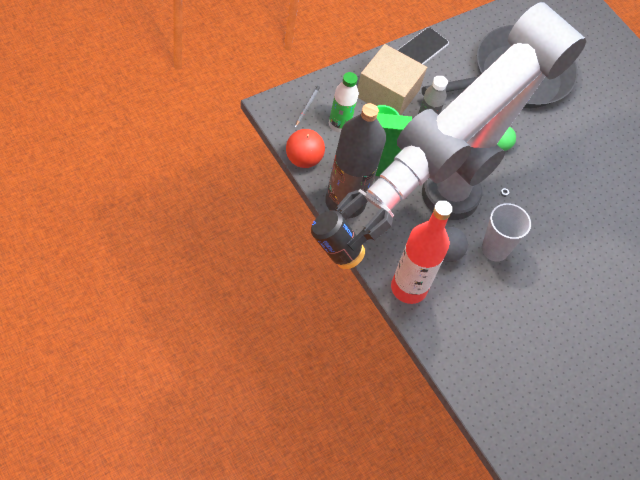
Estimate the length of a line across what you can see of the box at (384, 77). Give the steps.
True size ≈ 12.7 cm
Edge pixels: (365, 67), (415, 94)
Apparent size = sqrt((415 - 365)^2 + (94 - 67)^2) = 57 px
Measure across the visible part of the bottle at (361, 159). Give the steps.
True size ≈ 8.3 cm
Edge pixels: (336, 153), (378, 164)
Apparent size = sqrt((378 - 336)^2 + (164 - 153)^2) = 43 px
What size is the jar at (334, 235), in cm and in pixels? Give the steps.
True size ≈ 11.9 cm
Edge pixels: (319, 215), (356, 264)
Apparent size = sqrt((356 - 319)^2 + (264 - 215)^2) = 61 px
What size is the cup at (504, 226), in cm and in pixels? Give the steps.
True size ≈ 12.3 cm
Edge pixels: (483, 252), (521, 208)
Apparent size = sqrt((521 - 483)^2 + (252 - 208)^2) = 58 px
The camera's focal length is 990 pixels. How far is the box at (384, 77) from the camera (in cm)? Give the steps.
Depth = focal length * true size / apparent size = 990 * 12.7 / 57 = 220.6 cm
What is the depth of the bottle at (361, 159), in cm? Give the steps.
Depth = focal length * true size / apparent size = 990 * 8.3 / 43 = 191.1 cm
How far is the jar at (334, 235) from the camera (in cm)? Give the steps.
Depth = focal length * true size / apparent size = 990 * 11.9 / 61 = 193.1 cm
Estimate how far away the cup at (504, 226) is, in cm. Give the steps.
Depth = focal length * true size / apparent size = 990 * 12.3 / 58 = 209.9 cm
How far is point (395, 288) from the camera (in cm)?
197.6
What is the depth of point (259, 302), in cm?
283.2
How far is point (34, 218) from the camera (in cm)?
288.0
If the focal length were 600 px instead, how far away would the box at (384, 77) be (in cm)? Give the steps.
Depth = focal length * true size / apparent size = 600 * 12.7 / 57 = 133.7 cm
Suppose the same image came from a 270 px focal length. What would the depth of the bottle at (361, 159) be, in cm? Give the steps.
Depth = focal length * true size / apparent size = 270 * 8.3 / 43 = 52.1 cm
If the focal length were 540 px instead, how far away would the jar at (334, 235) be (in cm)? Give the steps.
Depth = focal length * true size / apparent size = 540 * 11.9 / 61 = 105.3 cm
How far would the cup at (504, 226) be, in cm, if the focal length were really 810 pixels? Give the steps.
Depth = focal length * true size / apparent size = 810 * 12.3 / 58 = 171.8 cm
